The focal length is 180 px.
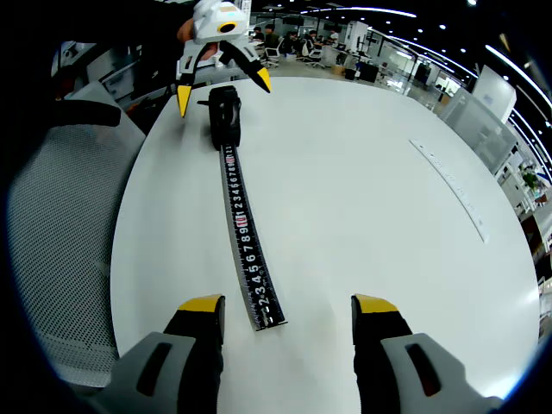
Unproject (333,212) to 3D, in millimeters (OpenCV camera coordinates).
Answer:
(59, 1, 210)

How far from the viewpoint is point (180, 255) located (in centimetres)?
16.5

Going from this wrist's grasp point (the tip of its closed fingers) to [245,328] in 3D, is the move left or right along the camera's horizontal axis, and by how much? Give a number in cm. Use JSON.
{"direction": "left", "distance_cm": 3.7}

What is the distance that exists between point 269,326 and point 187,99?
0.293 metres

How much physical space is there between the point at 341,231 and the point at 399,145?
0.951 feet

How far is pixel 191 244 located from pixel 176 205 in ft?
0.199

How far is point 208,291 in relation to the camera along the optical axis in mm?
148

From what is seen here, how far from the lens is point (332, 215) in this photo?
0.208m

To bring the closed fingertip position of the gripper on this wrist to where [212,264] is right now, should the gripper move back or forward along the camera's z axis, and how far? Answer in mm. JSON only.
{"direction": "forward", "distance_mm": 39}

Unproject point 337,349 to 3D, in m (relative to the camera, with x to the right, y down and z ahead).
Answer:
(0.049, 0.125, 0.125)

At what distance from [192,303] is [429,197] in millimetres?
357

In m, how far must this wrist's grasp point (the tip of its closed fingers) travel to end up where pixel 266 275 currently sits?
0.030

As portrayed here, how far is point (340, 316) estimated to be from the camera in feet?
0.473

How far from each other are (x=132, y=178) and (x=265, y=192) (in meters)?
0.229

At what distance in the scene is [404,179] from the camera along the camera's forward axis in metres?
0.261

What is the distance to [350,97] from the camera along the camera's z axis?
0.462 metres

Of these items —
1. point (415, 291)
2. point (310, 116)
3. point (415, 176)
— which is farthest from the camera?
point (310, 116)

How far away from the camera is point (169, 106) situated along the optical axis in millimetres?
382

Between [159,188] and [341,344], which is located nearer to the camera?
[341,344]

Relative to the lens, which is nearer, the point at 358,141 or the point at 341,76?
the point at 358,141

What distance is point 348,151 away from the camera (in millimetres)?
284

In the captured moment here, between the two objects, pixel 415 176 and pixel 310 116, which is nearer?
pixel 415 176

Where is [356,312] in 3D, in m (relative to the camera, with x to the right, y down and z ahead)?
(0.041, 0.056, 0.084)

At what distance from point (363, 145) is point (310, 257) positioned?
0.243m

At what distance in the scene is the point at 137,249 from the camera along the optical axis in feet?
0.525

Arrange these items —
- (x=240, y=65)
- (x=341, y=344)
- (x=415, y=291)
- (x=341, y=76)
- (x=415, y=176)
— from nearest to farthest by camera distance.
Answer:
(x=341, y=344), (x=415, y=291), (x=240, y=65), (x=415, y=176), (x=341, y=76)

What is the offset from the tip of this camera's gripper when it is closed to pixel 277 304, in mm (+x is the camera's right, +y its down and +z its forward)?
(-9, 13, 8)
